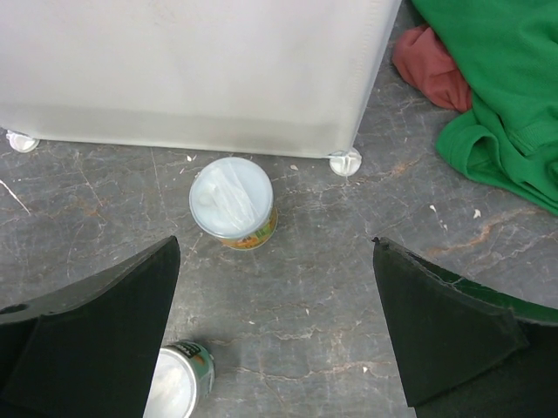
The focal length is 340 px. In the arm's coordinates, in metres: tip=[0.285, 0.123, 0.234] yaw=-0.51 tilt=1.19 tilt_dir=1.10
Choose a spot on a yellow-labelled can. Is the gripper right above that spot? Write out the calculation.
Yellow-labelled can: at (233, 203)
Spot straight below the gripper: (292, 287)
Offset right in the picture ≈ -0.049 m
Offset up in the picture ≈ 0.065 m
Picture right, in the arm's axes = (cos(yaw), sin(yaw)) = (cos(-0.51), sin(-0.51)) = (0.873, -0.488)
Picture up, in the arm's axes = (-sin(yaw), cos(yaw)) = (0.488, 0.873)
Move = offset right × picture right + offset up × picture up = -0.049 × (0.873, -0.488) + 0.065 × (0.488, 0.873) = (-0.011, 0.081) m
New position = tip + move = (0.285, 0.123) + (-0.011, 0.081) = (0.274, 0.204) m
Distance to move = √((-0.011)² + 0.081²) = 0.082 m
Lined up (within 0.02 m)? 0.082 ≥ 0.02, so no
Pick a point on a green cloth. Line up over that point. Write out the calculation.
Green cloth: at (510, 97)
Spot straight below the gripper: (292, 287)
Offset right in the picture ≈ 0.223 m
Offset up in the picture ≈ 0.180 m
Picture right, in the arm's axes = (cos(yaw), sin(yaw)) = (cos(-0.51), sin(-0.51)) = (0.873, -0.488)
Picture up, in the arm's axes = (-sin(yaw), cos(yaw)) = (0.488, 0.873)
Move = offset right × picture right + offset up × picture up = 0.223 × (0.873, -0.488) + 0.180 × (0.488, 0.873) = (0.283, 0.048) m
New position = tip + move = (0.285, 0.123) + (0.283, 0.048) = (0.568, 0.171) m
Distance to move = √(0.283² + 0.048²) = 0.287 m
Already lined up (within 0.02 m)? 0.287 ≥ 0.02, so no
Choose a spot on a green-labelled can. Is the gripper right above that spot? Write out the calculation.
Green-labelled can: at (179, 385)
Spot straight below the gripper: (292, 287)
Offset right in the picture ≈ -0.092 m
Offset up in the picture ≈ -0.085 m
Picture right, in the arm's axes = (cos(yaw), sin(yaw)) = (cos(-0.51), sin(-0.51)) = (0.873, -0.488)
Picture up, in the arm's axes = (-sin(yaw), cos(yaw)) = (0.488, 0.873)
Move = offset right × picture right + offset up × picture up = -0.092 × (0.873, -0.488) + (-0.085) × (0.488, 0.873) = (-0.122, -0.029) m
New position = tip + move = (0.285, 0.123) + (-0.122, -0.029) = (0.163, 0.094) m
Distance to move = √((-0.122)² + (-0.029)²) = 0.125 m
Lined up (within 0.02 m)? 0.125 ≥ 0.02, so no
